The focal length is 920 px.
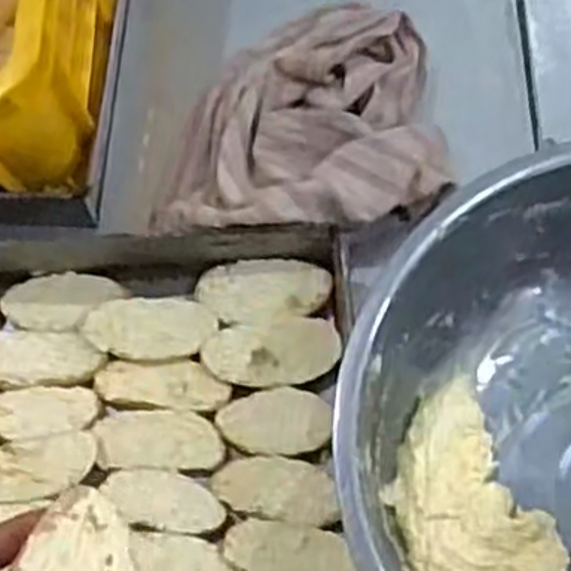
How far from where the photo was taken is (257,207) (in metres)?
0.62

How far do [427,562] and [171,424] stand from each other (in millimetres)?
194

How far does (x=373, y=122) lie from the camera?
70.5cm

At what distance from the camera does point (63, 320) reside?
0.67 m

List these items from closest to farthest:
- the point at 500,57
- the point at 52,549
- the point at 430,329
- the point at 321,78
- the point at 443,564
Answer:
1. the point at 52,549
2. the point at 443,564
3. the point at 430,329
4. the point at 321,78
5. the point at 500,57

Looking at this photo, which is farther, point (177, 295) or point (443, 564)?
point (177, 295)

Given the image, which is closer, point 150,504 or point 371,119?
point 150,504

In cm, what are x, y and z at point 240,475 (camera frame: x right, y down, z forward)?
(-3.1, 12.8, 61.6)

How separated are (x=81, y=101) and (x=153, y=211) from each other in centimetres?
9.8

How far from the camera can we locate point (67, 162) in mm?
684

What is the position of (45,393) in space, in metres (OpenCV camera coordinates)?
(-0.168, 0.076, 0.639)

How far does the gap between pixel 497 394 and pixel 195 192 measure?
0.27 meters

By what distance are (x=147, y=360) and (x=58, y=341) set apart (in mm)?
66

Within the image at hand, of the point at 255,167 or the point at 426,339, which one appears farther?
the point at 255,167

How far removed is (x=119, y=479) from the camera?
61.3 centimetres

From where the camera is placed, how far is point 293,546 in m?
0.59

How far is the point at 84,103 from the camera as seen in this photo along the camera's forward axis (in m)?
0.67

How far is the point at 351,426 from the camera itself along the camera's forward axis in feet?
1.68

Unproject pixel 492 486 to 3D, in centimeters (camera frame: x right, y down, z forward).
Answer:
(13.4, 13.0, 58.5)

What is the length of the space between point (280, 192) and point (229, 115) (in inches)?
4.09

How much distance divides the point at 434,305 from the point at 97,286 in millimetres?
249

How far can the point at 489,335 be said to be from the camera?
25.56 inches

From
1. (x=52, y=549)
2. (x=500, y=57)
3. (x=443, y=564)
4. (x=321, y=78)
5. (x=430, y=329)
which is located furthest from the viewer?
(x=500, y=57)
